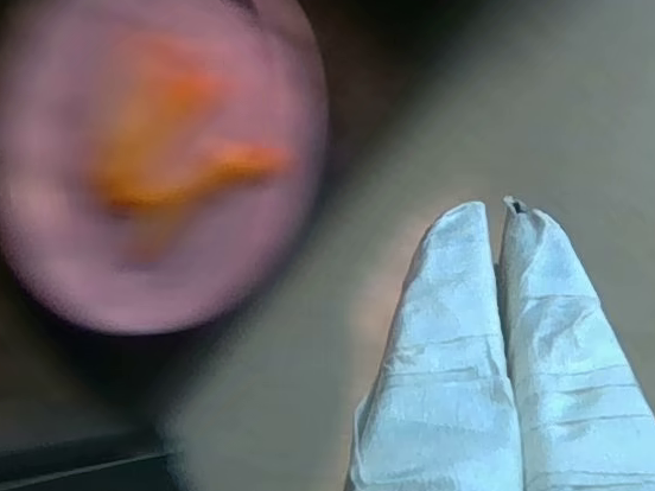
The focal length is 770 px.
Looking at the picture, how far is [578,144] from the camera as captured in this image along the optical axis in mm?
377

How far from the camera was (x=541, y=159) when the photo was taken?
1.268 feet

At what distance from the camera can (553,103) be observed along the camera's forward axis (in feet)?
1.266

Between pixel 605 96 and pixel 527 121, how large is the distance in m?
0.042

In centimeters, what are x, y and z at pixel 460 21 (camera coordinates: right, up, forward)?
(6.4, 10.5, 35.7)

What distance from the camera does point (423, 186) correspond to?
42.0cm

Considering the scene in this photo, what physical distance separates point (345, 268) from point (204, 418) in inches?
5.27

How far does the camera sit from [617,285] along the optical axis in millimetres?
360

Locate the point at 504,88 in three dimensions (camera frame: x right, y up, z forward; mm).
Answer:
(95, 83, 401)

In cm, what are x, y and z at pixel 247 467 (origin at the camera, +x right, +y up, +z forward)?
(-4.7, -13.4, 46.1)

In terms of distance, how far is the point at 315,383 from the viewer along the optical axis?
0.442 m

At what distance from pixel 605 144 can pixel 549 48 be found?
2.37 inches

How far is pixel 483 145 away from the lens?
0.404 metres

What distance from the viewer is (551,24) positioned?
39.1 centimetres

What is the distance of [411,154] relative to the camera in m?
0.425
